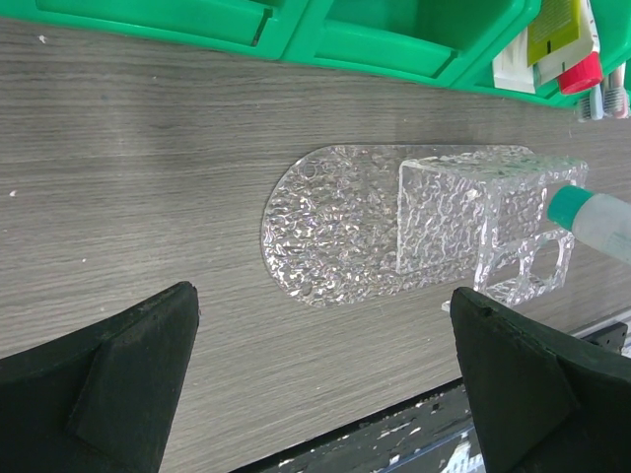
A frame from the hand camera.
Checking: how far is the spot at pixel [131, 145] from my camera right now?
Roughly 22.7 cm from the viewpoint.
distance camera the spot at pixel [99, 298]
I'd say 23.9 cm.
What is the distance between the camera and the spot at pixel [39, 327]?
The depth is 22.8 cm.
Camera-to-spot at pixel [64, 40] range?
Depth: 20.2 cm.
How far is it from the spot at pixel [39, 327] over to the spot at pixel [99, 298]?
Estimated: 3.1 cm.
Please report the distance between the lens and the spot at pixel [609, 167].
It's about 46.1 cm away.
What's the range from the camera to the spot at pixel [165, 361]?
It's about 12.0 cm away.
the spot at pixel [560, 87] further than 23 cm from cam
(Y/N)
Y
